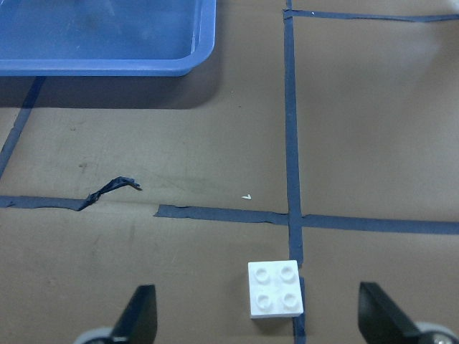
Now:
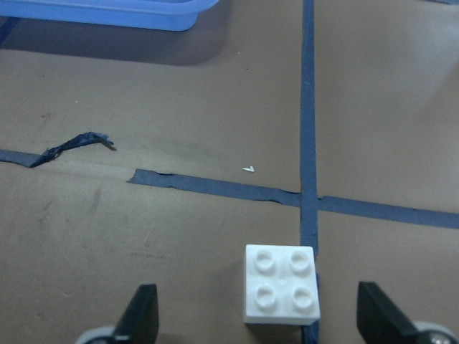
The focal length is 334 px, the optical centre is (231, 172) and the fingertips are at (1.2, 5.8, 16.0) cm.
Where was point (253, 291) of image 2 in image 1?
[254, 297]
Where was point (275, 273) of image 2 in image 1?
[270, 282]
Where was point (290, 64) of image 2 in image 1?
[275, 98]
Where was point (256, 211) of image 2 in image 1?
[254, 231]
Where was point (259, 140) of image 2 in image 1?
[254, 170]
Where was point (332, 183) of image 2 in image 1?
[313, 202]
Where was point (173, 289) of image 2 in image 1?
[196, 298]
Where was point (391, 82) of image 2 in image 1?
[361, 106]
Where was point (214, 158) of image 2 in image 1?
[219, 189]
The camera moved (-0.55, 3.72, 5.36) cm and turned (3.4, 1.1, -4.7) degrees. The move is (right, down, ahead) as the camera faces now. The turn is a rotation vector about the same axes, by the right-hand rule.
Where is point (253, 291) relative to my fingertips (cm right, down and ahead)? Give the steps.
In image 1: (254, 297)
Lens distortion: small
With the camera's turn undone = (254, 297) rotated by (-3.4, -1.1, 4.7) degrees = (237, 321)
Parallax in y = 321 − 291 = 30 px
Pixels from centre = 321 − 172 = 149 px
Depth = (focal length × move down − pixels from centre × move ahead) ÷ parallax = (334 × 3.72 − 149 × 5.36) ÷ 30 = (1242.48 − 798.64) ÷ 30 = 443.84 ÷ 30 = 14.8 cm
Right of the camera = (x − centre x) × depth ÷ focal length = (253 − 231) × 14.8 ÷ 334 = 1.0 cm
Down from the camera = (y − centre y) × depth ÷ focal length = (291 − 172) × 14.8 ÷ 334 = 5.3 cm
From the fingertips = (right, down, depth) − fingertips = (1.0, 5.3, 14.8) − (1.2, 5.8, 16.0) = (-0.2, -0.5, -1.2) cm
Is that point where the fingertips would close? yes
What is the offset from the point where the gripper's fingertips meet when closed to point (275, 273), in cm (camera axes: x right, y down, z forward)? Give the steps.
In image 1: (270, 282)
Lens distortion: small
With the camera's turn undone = (270, 282) rotated by (-3.4, -1.1, 4.7) degrees = (254, 307)
Parallax in y = 307 − 273 = 34 px
Pixels from centre = 307 − 172 = 135 px
Depth = (focal length × move down − pixels from centre × move ahead) ÷ parallax = (334 × 3.72 − 135 × 5.36) ÷ 34 = (1242.48 − 723.6) ÷ 34 = 518.88 ÷ 34 = 15.3 cm
Right of the camera = (x − centre x) × depth ÷ focal length = (275 − 231) × 15.3 ÷ 334 = 2.0 cm
Down from the camera = (y − centre y) × depth ÷ focal length = (273 − 172) × 15.3 ÷ 334 = 4.6 cm
From the fingertips = (right, down, depth) − fingertips = (2.0, 4.6, 15.3) − (1.2, 5.8, 16.0) = (0.8, -1.2, -0.7) cm
Is that point where the fingertips would close? maybe
